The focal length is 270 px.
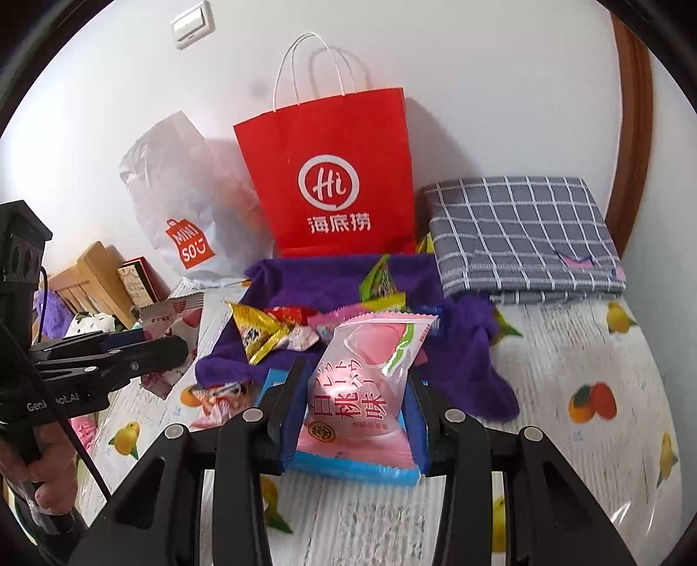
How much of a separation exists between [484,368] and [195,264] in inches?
18.93

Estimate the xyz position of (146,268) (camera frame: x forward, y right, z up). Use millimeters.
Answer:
(679, -676, 89)

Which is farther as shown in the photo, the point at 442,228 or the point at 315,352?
the point at 442,228

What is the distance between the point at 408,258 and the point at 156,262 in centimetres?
75.7

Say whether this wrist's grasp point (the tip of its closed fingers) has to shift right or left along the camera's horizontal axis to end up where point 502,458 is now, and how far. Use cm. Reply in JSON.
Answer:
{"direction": "right", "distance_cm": 4.3}

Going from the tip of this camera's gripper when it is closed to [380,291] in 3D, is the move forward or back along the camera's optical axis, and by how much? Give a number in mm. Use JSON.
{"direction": "forward", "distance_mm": 156}

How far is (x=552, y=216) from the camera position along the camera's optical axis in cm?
35.4

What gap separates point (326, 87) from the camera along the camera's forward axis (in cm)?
33.3

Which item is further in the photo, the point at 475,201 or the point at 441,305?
the point at 475,201

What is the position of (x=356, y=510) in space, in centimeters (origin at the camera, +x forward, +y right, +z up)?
(19.1, 0.2, -19.9)

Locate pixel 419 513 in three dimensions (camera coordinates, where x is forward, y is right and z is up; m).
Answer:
(0.179, 0.059, -0.197)

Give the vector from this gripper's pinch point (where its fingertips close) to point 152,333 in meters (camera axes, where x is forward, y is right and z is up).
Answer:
(0.026, -0.149, 0.009)

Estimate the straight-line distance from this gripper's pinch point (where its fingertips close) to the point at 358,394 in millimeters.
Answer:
33

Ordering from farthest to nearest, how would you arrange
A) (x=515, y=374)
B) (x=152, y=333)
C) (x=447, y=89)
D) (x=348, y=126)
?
(x=447, y=89) > (x=348, y=126) > (x=515, y=374) > (x=152, y=333)

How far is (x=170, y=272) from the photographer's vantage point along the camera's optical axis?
0.69 meters

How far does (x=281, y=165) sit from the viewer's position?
0.33 meters

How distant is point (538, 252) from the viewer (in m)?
0.32

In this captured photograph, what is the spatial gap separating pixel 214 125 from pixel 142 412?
20.30 inches

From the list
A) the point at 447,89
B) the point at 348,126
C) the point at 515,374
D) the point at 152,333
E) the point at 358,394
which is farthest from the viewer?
the point at 447,89

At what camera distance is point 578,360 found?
0.24m

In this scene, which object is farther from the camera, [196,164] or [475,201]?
[475,201]

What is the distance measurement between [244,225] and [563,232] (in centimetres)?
53.9

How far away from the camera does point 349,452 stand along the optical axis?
97mm

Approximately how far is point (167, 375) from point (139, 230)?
730mm

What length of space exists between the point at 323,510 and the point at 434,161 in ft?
1.69

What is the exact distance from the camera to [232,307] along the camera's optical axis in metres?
0.33

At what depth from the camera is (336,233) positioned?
1.319 ft
